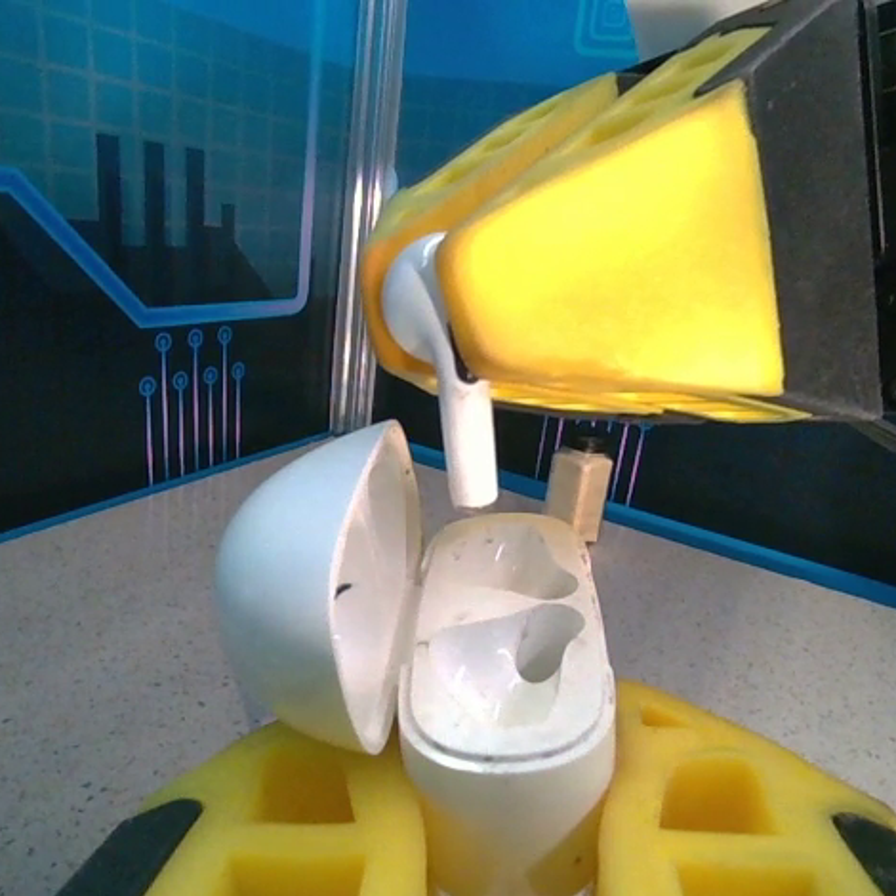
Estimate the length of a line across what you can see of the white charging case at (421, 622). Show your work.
True size ≈ 4.2 cm
Opposite edges: (274, 475), (599, 800)
Size in the image = √((599 − 274)² + (800 − 475)²) = 460 px
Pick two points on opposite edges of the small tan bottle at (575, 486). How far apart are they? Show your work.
True size ≈ 5.2 cm
Opposite edges: (550, 481), (608, 493)
Size in the image = √((608 − 550)² + (493 − 481)²) = 59 px
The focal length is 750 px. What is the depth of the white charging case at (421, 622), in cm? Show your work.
Distance from the camera = focal length × true size ÷ size in the image = 750 × 4.2 ÷ 460 = 6.8 cm
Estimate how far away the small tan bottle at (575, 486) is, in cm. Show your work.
Distance from the camera = focal length × true size ÷ size in the image = 750 × 5.2 ÷ 59 = 66.1 cm
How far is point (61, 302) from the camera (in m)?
0.58
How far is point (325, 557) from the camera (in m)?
0.06
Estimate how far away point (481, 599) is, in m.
0.08
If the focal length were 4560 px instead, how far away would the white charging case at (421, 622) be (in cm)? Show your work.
Distance from the camera = focal length × true size ÷ size in the image = 4560 × 4.2 ÷ 460 = 41.6 cm
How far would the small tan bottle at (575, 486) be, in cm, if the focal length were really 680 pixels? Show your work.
Distance from the camera = focal length × true size ÷ size in the image = 680 × 5.2 ÷ 59 = 59.9 cm
